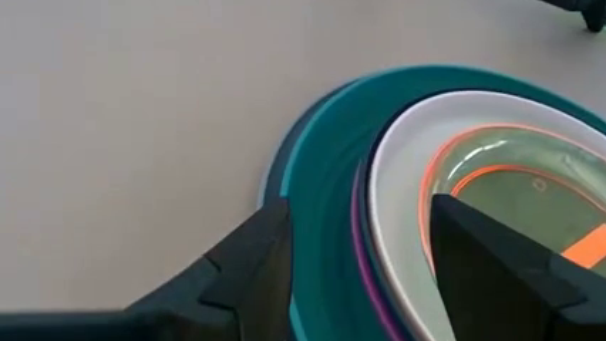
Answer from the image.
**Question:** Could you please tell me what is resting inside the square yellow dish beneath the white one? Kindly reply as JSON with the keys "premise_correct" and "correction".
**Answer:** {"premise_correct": false, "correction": "The large dish beneath the white one is round and teal, not square and yellow."}

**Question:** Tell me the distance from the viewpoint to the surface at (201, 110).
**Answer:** About 27.0 cm

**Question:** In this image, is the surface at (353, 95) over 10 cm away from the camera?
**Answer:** Yes

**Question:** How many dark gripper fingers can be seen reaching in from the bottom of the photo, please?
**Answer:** Two gripper fingers

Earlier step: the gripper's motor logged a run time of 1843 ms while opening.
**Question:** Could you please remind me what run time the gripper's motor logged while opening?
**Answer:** The gripper's motor logged a run time of 1843 ms while opening.

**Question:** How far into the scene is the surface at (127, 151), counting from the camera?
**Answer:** About 24.1 cm

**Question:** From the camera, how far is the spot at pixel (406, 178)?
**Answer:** About 21.0 cm

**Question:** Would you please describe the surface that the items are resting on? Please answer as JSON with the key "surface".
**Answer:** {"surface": "a plain, smooth, light beige-grey surface"}

